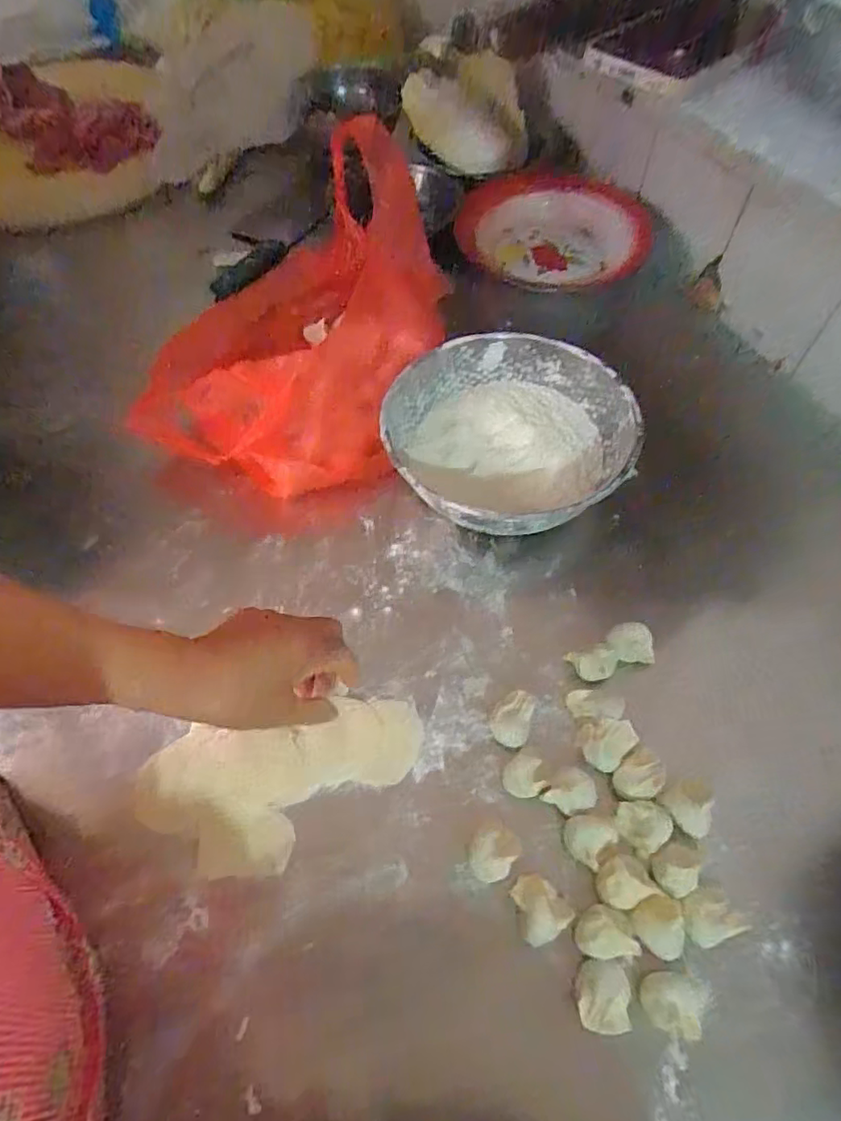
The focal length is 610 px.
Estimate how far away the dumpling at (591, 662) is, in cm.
48.5
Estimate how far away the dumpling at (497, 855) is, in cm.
42.4
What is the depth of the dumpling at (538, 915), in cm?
40.7
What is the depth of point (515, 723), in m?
0.47
